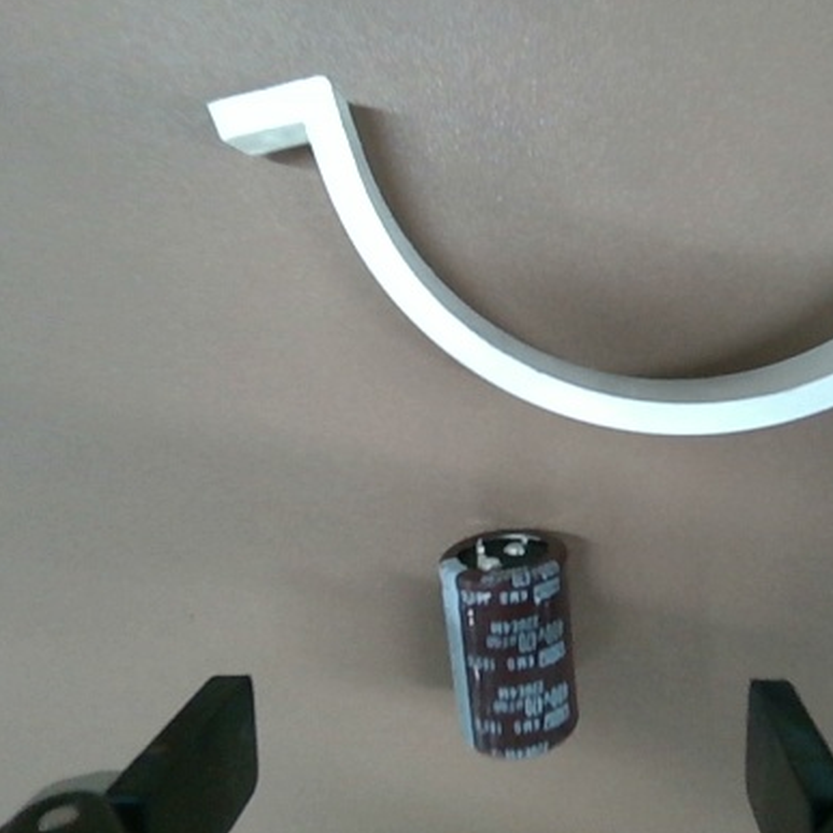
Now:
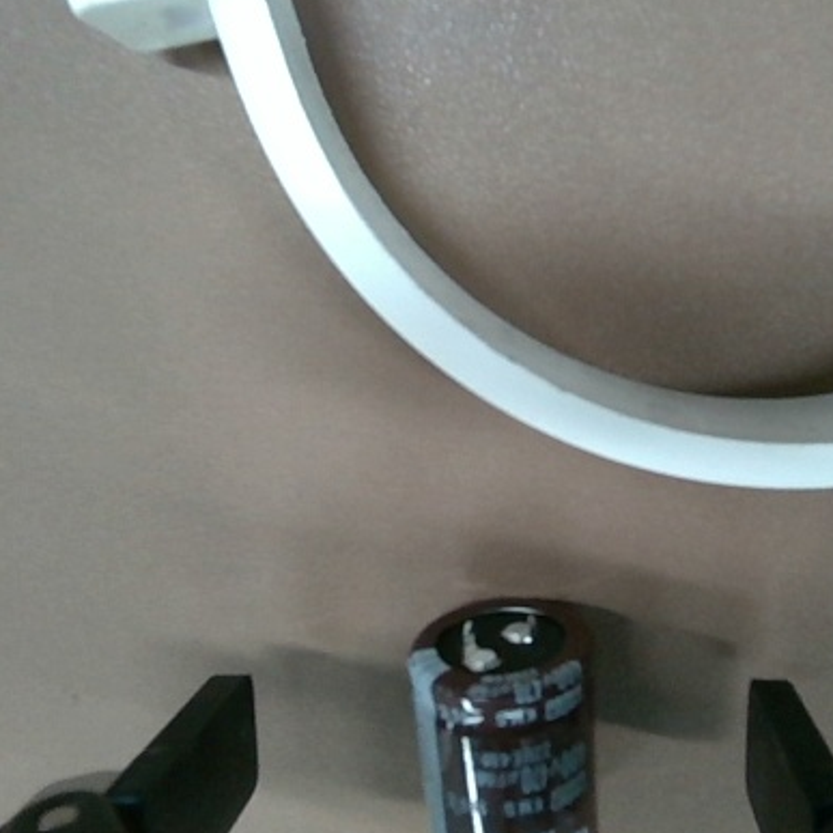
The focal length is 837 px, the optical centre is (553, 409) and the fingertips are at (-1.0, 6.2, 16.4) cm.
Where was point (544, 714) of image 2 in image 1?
[533, 595]
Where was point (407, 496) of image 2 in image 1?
[435, 454]
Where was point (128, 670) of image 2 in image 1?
[231, 594]
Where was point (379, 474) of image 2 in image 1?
[415, 440]
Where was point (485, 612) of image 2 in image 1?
[491, 538]
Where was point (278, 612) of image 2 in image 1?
[341, 544]
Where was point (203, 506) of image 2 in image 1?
[286, 469]
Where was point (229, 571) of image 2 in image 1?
[305, 517]
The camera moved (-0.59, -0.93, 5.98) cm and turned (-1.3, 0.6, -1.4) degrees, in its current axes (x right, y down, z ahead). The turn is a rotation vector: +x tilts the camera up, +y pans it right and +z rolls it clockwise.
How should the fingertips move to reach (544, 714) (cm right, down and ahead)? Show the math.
Same point in image 1: (533, 595)
Lens distortion: small
Corrected for the turn = (533, 595) rotated by (1.3, -0.6, 1.4) degrees = (520, 575)
Parallax in y = 575 - 714 = -139 px
Pixels from centre = 575 - 409 = 166 px
Depth = (focal length · move down - pixels from centre · move ahead) / parallax = (837 · (-0.93) - 166 · 5.98) / (-139) = (-778.41 - 992.68) / (-139) = -1771.09 / (-139) = 12.7 cm
Right of the camera = (x - centre x) · depth / focal length = (544 - 553) · 12.7 / 837 = -0.1 cm
Down from the camera = (y - centre y) · depth / focal length = (714 - 409) · 12.7 / 837 = 4.6 cm
Offset = (right, down, depth) - fingertips = (-0.1, 4.6, 12.7) - (-1.0, 6.2, 16.4) = (0.9, -1.6, -3.7) cm
Between the fingers? no
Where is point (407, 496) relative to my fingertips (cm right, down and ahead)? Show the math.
Same point in image 1: (435, 454)
Lens distortion: small
Corrected for the turn = (435, 454) rotated by (1.3, -0.6, 1.4) degrees = (425, 432)
Parallax in y = 432 - 496 = -64 px
Pixels from centre = 432 - 409 = 23 px
Depth = (focal length · move down - pixels from centre · move ahead) / parallax = (837 · (-0.93) - 23 · 5.98) / (-64) = (-778.41 - 137.54) / (-64) = -915.95 / (-64) = 14.3 cm
Right of the camera = (x - centre x) · depth / focal length = (407 - 553) · 14.3 / 837 = -2.5 cm
Down from the camera = (y - centre y) · depth / focal length = (496 - 409) · 14.3 / 837 = 1.5 cm
Offset = (right, down, depth) - fingertips = (-2.5, 1.5, 14.3) - (-1.0, 6.2, 16.4) = (-1.5, -4.7, -2.1) cm
Between the fingers? no
